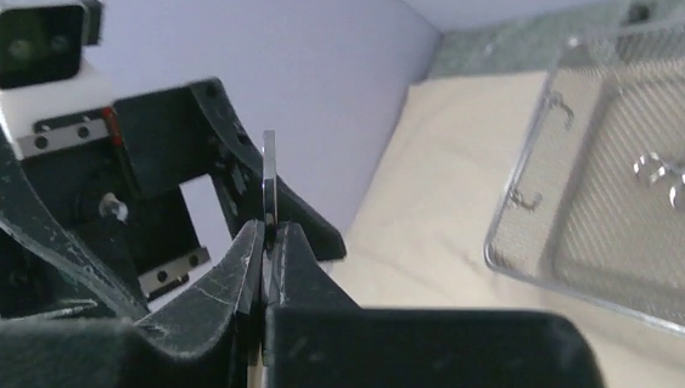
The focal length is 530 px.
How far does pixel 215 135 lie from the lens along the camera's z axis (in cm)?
26.2

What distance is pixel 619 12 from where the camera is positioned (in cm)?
60.2

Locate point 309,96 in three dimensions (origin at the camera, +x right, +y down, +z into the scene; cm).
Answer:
(-5.5, -15.9, 85.4)

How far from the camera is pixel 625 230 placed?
495 mm

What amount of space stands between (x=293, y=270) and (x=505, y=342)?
0.235 ft

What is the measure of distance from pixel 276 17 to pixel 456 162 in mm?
355

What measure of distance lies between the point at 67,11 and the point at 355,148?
27.62 inches

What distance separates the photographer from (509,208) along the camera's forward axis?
539mm

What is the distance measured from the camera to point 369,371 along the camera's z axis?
3.2 cm

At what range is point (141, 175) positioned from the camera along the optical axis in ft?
0.81

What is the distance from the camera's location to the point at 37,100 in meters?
0.23

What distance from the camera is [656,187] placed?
488mm

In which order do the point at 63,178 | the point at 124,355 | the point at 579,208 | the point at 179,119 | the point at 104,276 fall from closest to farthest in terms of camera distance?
the point at 124,355
the point at 104,276
the point at 63,178
the point at 179,119
the point at 579,208

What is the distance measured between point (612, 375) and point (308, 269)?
0.44 metres

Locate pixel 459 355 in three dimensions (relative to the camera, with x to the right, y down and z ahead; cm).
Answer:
(0.7, 1.0, 3.3)

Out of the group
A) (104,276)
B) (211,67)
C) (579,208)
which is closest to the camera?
(104,276)

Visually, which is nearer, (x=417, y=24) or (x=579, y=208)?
(x=579, y=208)

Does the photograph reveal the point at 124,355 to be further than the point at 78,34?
No

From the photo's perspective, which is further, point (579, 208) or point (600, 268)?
point (579, 208)

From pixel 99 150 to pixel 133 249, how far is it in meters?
0.05

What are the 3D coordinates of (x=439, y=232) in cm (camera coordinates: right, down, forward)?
(12.5, 5.0, 71.1)

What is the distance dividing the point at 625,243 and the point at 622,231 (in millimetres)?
13

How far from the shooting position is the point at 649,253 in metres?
0.47
